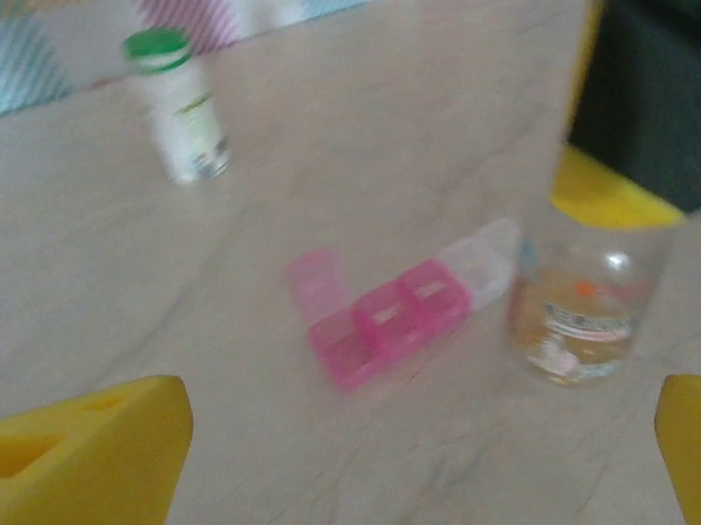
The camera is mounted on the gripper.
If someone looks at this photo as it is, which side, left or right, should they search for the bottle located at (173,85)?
Left

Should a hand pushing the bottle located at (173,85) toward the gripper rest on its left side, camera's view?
Yes

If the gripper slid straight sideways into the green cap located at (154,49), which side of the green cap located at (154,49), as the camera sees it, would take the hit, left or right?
Right

